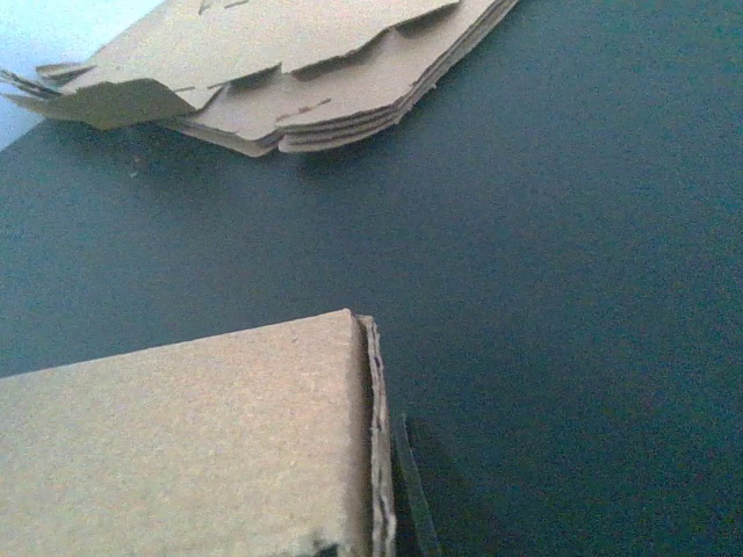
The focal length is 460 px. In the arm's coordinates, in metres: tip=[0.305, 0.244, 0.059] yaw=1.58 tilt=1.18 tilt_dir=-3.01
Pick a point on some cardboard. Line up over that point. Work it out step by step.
Cardboard: at (225, 443)
Going straight down, the gripper lands at: (435, 506)
Gap right in the picture: about -0.017 m
Gap up in the picture: about -0.010 m (measured parallel to the ground, though from here the point appears above the landing spot)
Picture right, in the arm's axes = (cos(yaw), sin(yaw)) = (cos(1.58), sin(1.58)) = (-0.009, 1.000)
Picture up, in the arm's axes = (-sin(yaw), cos(yaw)) = (-1.000, -0.009)
Move = gap right * picture right + gap up * picture up = -0.017 * (-0.009, 1.000) + (-0.010) * (-1.000, -0.009) = (0.010, -0.017) m
Goal = tip + move = (0.305, 0.244) + (0.010, -0.017) = (0.315, 0.227) m
Distance to move = sqrt(0.010^2 + (-0.017)^2) = 0.01972 m
Already lined up (within 0.02 m)? 0.01972 < 0.02, so yes
